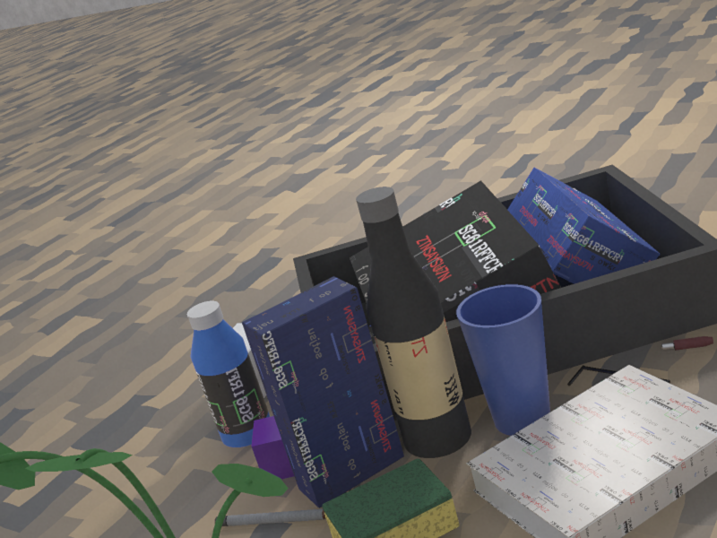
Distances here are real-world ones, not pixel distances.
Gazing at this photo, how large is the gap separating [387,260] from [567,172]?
0.629m

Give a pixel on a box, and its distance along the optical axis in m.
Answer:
(324, 389), 0.748 m

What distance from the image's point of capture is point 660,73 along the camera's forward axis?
158.4 centimetres

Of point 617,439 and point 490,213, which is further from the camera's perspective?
point 490,213

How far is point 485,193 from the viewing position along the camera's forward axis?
0.993m

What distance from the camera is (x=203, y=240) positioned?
1.408 m

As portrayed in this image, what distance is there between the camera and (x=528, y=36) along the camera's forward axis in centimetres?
204.5

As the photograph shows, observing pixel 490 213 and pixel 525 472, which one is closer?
pixel 525 472

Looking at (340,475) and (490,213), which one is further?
(490,213)

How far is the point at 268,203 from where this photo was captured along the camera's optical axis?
1484 mm

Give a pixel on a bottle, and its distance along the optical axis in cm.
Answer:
(411,335), 74.7 cm

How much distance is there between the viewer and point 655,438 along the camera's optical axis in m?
0.706

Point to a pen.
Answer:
(273, 517)

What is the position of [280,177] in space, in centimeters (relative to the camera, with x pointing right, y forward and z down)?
(-13.2, 159.2, -15.5)

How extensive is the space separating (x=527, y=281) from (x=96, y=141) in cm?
154.7

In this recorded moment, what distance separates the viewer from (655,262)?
33.42 inches

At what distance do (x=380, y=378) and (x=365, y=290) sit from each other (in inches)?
7.44

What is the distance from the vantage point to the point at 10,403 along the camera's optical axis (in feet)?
3.564

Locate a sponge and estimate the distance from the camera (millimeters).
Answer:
(394, 507), 700 millimeters

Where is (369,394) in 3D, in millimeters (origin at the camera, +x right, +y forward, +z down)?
(9, 772, 102)

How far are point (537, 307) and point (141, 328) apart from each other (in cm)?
59.8
